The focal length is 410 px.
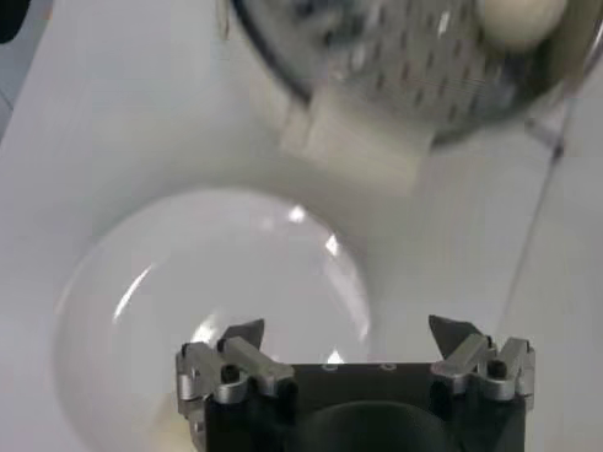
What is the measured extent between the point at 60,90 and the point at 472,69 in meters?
0.372

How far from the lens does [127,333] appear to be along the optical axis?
1.344 feet

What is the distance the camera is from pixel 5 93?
2.730 ft

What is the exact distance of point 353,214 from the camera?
0.465 meters

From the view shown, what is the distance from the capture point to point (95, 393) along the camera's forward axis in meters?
0.403

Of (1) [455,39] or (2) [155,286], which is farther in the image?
(2) [155,286]

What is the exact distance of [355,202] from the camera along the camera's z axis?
46.5 cm

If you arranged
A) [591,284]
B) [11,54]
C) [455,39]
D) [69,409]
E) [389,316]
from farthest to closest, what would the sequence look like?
[11,54] > [591,284] > [389,316] > [69,409] > [455,39]

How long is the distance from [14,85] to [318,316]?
788 mm

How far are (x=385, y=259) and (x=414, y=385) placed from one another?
1.090 feet

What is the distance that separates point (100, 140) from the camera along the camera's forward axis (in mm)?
403

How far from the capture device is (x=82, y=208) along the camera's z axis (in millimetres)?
402

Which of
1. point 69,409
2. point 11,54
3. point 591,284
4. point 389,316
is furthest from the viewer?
point 11,54

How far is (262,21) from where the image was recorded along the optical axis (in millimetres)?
278

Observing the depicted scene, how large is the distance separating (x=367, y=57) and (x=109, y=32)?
0.847ft

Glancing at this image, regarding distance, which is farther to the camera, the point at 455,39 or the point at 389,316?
the point at 389,316

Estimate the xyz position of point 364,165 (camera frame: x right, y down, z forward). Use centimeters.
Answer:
(4.1, -3.9, 26.0)

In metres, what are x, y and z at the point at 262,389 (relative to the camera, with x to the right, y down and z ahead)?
(-0.014, 0.061, 0.150)

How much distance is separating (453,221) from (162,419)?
0.397 meters

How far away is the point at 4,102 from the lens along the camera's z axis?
0.834 m

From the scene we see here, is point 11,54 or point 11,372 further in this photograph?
point 11,54

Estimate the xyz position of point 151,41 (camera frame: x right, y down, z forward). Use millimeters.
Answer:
(-146, -181, 410)

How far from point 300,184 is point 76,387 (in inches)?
11.66
